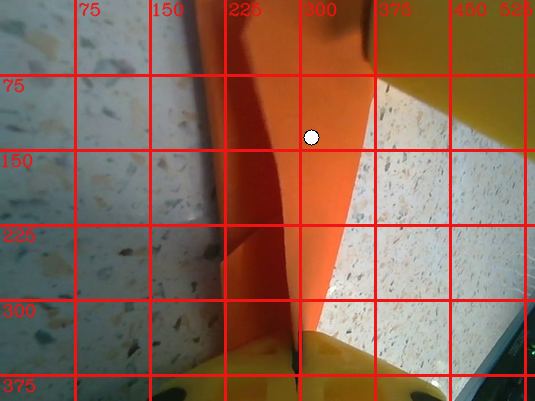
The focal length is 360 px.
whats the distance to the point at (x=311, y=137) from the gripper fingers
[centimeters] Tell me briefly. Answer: That's about 5.4 centimeters.
